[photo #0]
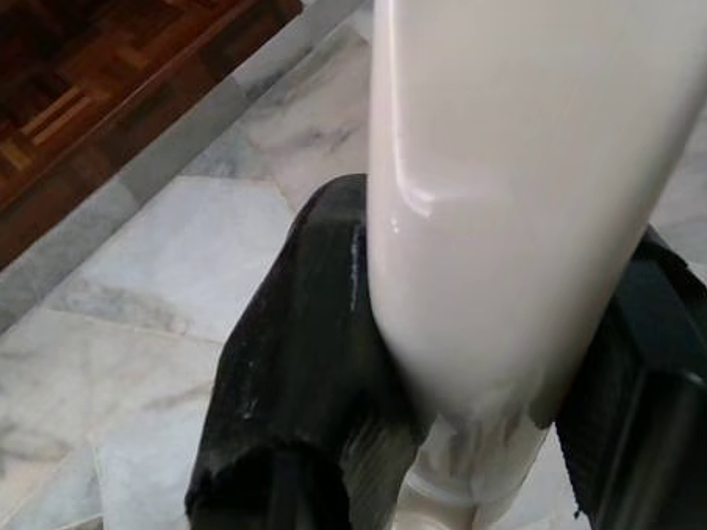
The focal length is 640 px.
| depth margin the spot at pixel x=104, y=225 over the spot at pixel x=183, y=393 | 19 centimeters |
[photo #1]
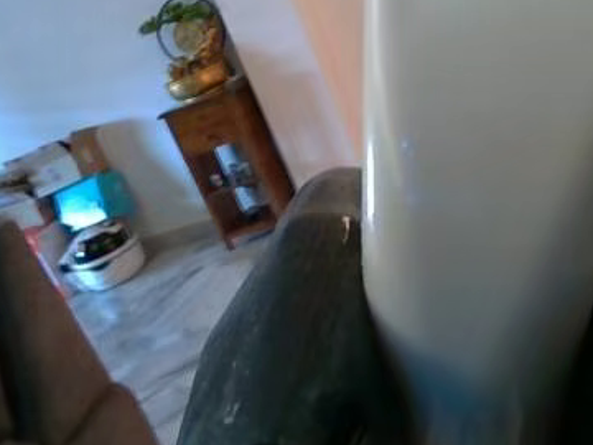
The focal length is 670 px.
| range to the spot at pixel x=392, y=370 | 6 centimeters |
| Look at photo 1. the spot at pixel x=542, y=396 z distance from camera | 6 centimeters |
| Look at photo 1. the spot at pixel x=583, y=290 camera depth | 6 centimeters |
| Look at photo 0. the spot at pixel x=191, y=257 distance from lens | 104 centimeters |
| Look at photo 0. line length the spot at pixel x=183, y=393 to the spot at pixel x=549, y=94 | 90 centimeters |
